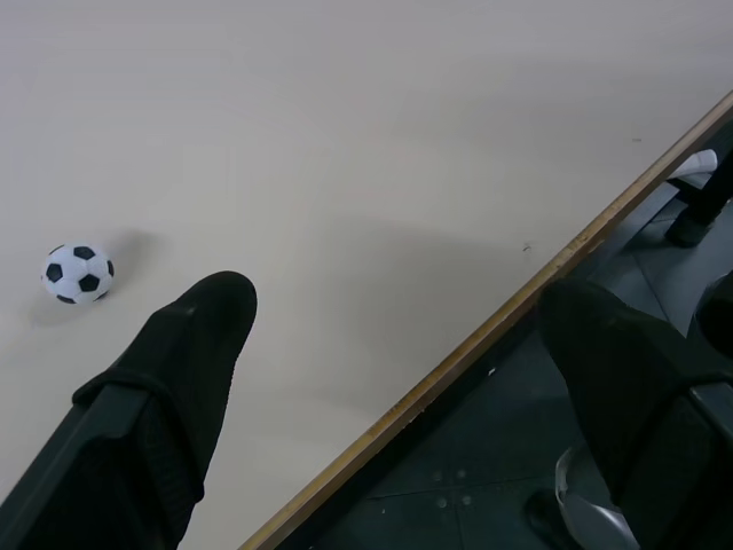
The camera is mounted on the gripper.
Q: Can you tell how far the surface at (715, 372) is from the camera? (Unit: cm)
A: 6.3
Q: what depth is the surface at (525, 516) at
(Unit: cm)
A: 81.9
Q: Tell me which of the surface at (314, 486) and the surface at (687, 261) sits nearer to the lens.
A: surface at (314, 486)
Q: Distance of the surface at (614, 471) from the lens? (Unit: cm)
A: 7.3
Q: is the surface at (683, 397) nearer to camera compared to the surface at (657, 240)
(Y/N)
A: Y
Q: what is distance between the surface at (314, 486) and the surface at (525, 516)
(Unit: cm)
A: 85.0
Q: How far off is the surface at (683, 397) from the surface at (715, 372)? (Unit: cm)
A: 0.6
